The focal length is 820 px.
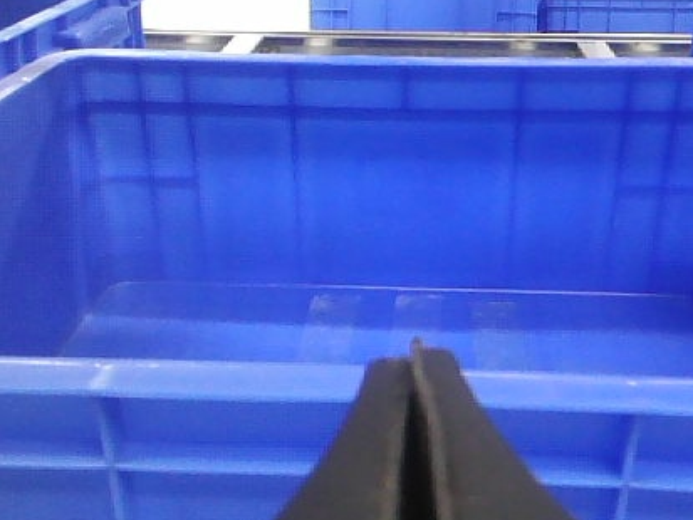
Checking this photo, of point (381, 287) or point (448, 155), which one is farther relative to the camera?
point (381, 287)

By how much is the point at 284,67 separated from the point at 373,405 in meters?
0.420

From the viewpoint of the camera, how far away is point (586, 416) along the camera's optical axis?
212 millimetres

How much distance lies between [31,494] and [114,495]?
0.025 metres

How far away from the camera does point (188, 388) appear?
22.1 centimetres

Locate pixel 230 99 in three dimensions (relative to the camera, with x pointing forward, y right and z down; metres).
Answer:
(0.507, -0.071, -0.099)

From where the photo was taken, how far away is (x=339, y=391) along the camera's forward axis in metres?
0.218

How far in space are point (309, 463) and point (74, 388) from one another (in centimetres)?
6.4

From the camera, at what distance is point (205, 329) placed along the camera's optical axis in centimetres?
52.7

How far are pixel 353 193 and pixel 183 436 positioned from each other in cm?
31.5

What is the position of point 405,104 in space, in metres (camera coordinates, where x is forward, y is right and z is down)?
(0.498, 0.036, -0.095)

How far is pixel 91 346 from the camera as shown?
514mm

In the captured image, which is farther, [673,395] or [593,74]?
[593,74]

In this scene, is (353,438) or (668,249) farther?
(668,249)

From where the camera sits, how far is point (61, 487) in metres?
0.243

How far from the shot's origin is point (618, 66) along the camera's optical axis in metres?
0.477

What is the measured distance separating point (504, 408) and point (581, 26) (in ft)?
5.879

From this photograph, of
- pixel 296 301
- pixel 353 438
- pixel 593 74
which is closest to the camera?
pixel 353 438

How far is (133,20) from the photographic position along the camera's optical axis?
77.4 cm

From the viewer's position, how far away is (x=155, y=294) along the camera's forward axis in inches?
22.08

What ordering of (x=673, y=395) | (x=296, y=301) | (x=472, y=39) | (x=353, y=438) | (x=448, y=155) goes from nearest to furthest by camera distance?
(x=353, y=438)
(x=673, y=395)
(x=448, y=155)
(x=296, y=301)
(x=472, y=39)

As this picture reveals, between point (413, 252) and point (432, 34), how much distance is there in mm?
691

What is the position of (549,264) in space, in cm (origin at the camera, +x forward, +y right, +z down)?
(54.2, 13.4, 0.3)
